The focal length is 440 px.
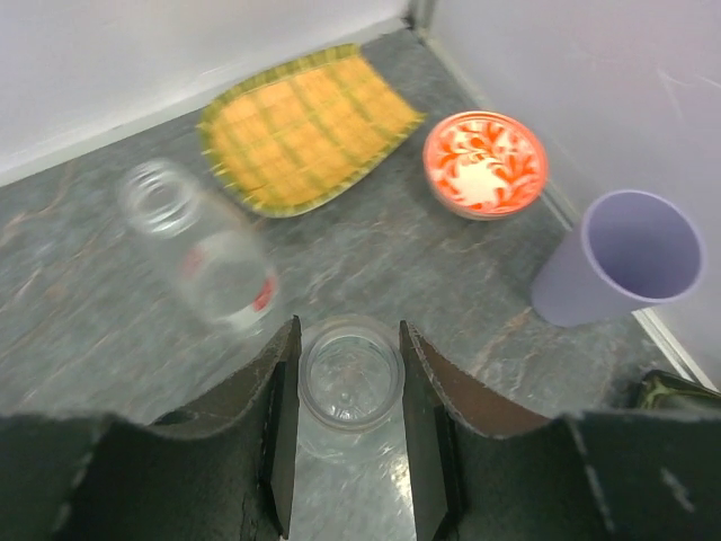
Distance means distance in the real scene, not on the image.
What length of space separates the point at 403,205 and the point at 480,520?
410mm

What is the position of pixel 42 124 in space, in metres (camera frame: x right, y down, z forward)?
(-0.324, -0.150, 0.446)

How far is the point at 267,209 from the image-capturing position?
1.340ft

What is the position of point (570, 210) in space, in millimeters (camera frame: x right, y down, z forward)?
(236, -68, 487)

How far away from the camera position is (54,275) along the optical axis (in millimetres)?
415

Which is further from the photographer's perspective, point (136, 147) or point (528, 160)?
point (136, 147)

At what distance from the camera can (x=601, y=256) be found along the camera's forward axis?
388mm

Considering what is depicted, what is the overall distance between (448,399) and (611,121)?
42.8cm

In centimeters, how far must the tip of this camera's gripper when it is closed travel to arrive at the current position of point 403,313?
27.1

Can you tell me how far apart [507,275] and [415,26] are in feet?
1.183

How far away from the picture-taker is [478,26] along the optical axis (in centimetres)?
50.1

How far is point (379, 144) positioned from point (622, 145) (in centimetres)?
23.2

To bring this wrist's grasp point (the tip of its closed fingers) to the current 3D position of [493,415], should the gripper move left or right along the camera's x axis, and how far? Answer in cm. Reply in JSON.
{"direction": "right", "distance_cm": 2.5}

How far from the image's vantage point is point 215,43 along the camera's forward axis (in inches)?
18.72

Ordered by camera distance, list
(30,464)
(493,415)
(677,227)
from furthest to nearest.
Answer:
(677,227)
(493,415)
(30,464)

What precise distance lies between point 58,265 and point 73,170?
0.350ft

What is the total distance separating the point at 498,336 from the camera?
0.411 metres

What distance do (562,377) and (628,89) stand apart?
10.26 inches

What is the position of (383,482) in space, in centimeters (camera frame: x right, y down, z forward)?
(2.1, 17.5, 36.3)

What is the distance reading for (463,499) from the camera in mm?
62

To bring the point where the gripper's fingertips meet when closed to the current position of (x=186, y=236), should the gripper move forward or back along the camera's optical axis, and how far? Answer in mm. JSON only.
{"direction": "forward", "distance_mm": 71}

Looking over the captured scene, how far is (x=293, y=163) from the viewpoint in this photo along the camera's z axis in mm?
459

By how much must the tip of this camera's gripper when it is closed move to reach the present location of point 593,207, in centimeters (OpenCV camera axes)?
(17.1, -6.6, 16.6)

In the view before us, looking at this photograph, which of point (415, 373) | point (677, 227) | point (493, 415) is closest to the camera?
point (493, 415)

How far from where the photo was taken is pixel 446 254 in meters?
0.439

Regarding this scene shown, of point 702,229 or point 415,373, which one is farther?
point 702,229

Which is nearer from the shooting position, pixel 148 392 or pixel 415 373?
pixel 415 373
